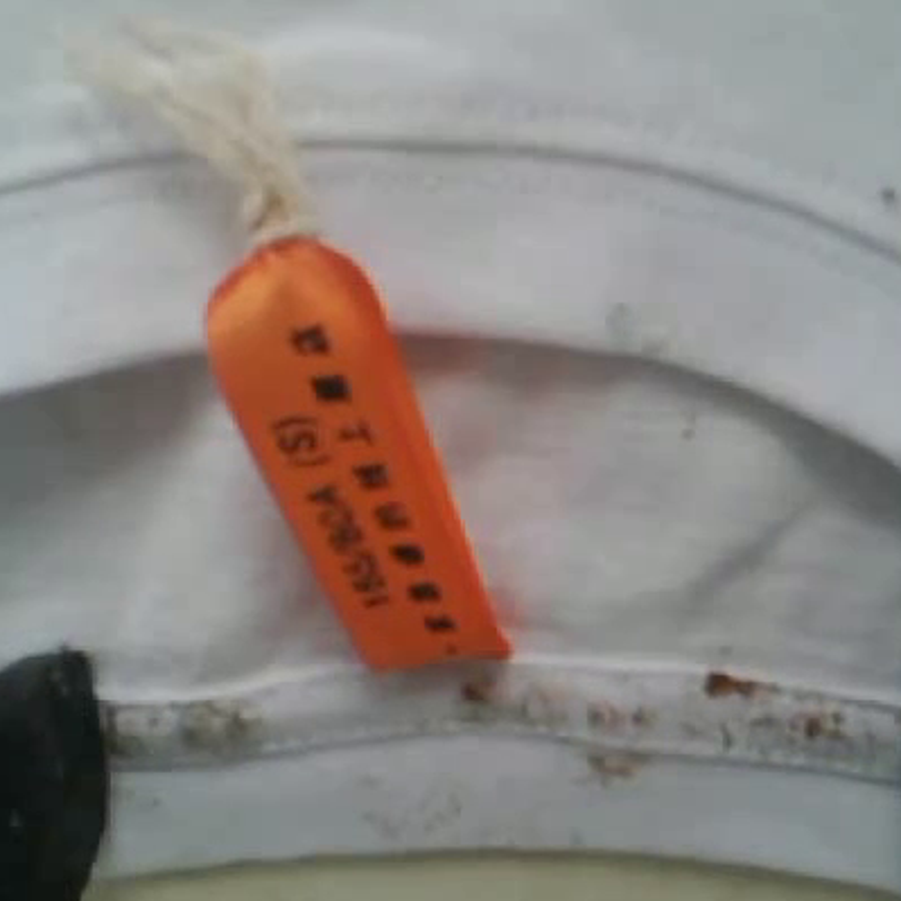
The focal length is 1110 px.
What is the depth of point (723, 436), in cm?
11.1
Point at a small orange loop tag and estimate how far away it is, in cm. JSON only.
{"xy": [308, 369], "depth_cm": 9.2}
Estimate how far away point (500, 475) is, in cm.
11.4
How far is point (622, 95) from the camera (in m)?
0.10
